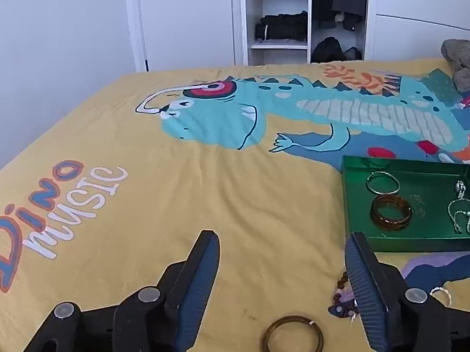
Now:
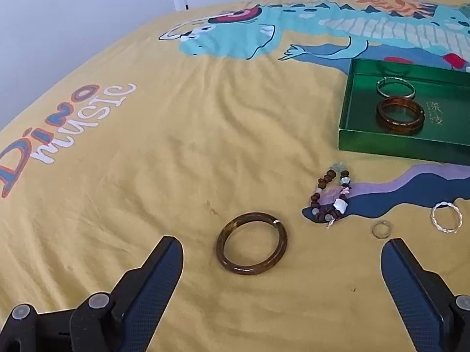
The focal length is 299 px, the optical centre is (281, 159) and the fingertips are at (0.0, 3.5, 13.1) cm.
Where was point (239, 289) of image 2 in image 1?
out of view
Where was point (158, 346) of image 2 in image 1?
out of view
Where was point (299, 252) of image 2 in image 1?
[334, 344]
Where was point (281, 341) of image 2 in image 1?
out of view
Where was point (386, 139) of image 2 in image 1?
[385, 240]
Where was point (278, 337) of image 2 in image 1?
out of view
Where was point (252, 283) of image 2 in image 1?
out of view
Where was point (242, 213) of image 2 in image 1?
[278, 317]
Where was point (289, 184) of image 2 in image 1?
[312, 287]
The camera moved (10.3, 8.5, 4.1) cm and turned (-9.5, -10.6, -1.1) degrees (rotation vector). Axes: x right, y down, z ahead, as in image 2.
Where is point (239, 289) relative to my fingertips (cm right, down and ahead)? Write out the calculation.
Same point in image 1: out of view, so can't triangulate
Estimated depth ≈ 26.8 cm
Right of the camera ≈ -4.1 cm
Down from the camera ≈ 12.7 cm
From the fingertips = (right, down, depth) − fingertips = (-4.1, 12.7, 26.8) − (0.0, 3.5, 13.1) = (-4.1, 9.2, 13.7) cm
Between the fingers? no
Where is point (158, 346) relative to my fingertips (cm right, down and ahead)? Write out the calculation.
Same point in image 1: out of view, so can't triangulate
Estimated depth ≈ 22.2 cm
Right of the camera ≈ -11.5 cm
Down from the camera ≈ 17.5 cm
From the fingertips = (right, down, depth) − fingertips = (-11.5, 17.5, 22.2) − (0.0, 3.5, 13.1) = (-11.5, 14.0, 9.1) cm
Between the fingers? no
